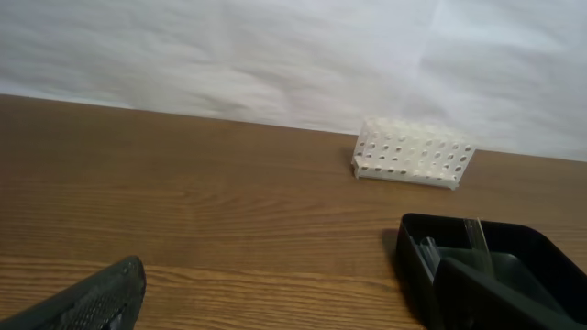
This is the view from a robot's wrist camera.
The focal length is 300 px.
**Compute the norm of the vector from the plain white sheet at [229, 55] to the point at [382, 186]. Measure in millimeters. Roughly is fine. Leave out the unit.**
368

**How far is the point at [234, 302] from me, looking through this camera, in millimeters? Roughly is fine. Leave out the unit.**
275

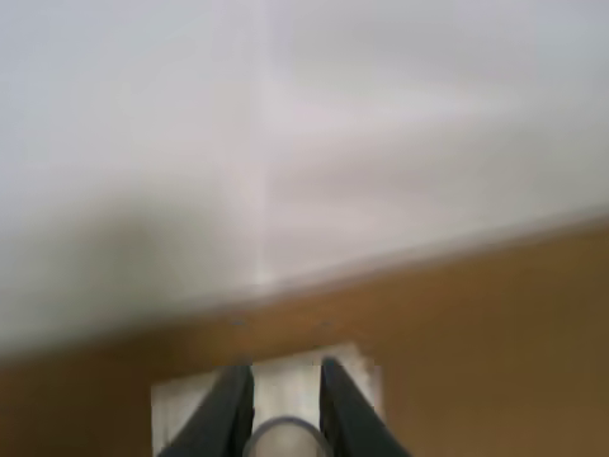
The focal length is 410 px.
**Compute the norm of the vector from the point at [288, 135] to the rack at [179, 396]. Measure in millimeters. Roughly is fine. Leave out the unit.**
282

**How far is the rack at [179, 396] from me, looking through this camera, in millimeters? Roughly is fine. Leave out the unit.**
410

